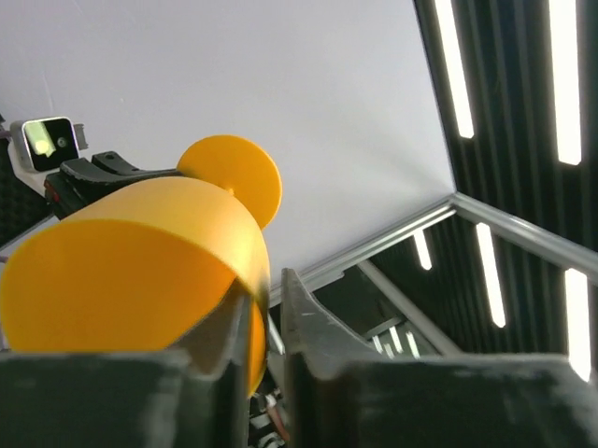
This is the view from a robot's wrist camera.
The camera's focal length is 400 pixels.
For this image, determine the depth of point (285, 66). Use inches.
Approximately 28.8 inches

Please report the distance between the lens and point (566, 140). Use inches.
Approximately 73.9 inches

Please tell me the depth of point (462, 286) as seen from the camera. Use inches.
Approximately 142.1 inches

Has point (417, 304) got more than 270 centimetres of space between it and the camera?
Yes

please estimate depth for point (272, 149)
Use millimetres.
Approximately 784 millimetres

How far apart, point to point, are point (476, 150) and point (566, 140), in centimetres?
Approximately 65.6 centimetres

